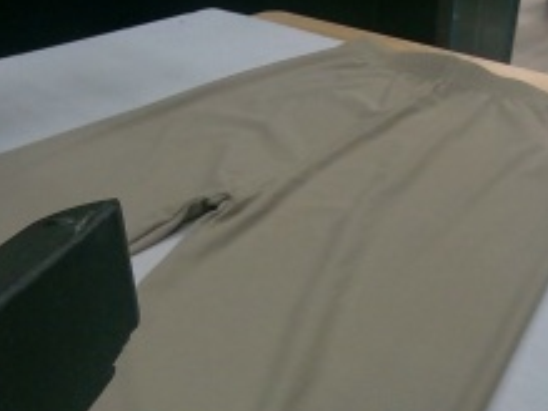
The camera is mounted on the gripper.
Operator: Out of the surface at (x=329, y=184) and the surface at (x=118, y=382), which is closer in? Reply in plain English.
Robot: The surface at (x=118, y=382) is closer to the camera.
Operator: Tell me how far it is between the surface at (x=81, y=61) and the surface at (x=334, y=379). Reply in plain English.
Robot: Just about 47.6 cm.
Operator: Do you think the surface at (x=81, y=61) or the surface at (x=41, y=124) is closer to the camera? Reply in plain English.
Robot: The surface at (x=41, y=124), I think.
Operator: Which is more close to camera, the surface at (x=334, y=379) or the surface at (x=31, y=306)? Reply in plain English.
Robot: The surface at (x=31, y=306) is the nearer one.
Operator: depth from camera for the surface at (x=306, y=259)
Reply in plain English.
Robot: The surface at (x=306, y=259) sits about 28.6 cm away.
